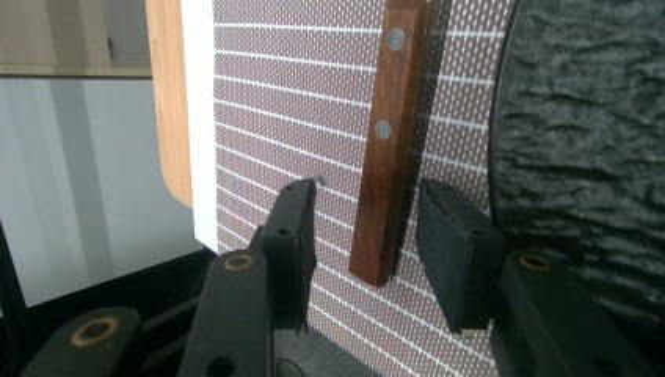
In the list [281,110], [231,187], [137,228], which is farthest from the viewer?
[137,228]

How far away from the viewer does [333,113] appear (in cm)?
13.7

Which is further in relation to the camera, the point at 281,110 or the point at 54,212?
the point at 54,212

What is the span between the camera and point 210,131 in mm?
200

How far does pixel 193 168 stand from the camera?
22.3 centimetres

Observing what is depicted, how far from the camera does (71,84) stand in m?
0.967

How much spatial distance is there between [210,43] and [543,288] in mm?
185

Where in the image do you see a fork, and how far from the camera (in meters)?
(388, 142), 0.109 meters

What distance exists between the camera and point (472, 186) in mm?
106

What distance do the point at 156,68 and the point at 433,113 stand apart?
0.246m

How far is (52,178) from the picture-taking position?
0.993 m

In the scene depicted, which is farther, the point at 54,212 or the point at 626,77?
the point at 54,212

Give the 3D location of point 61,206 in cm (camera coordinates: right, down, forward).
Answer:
(-82.5, 5.7, 103.0)

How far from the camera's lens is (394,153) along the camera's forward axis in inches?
4.32

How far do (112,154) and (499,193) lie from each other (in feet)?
4.072

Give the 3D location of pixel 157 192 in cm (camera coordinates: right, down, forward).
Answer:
(-61.1, 1.6, 119.0)

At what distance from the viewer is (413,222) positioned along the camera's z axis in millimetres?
124

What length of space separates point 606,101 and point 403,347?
113 mm

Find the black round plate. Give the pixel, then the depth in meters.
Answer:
(582, 142), 0.070 meters

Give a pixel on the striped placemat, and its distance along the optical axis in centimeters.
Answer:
(300, 102), 14.8 centimeters
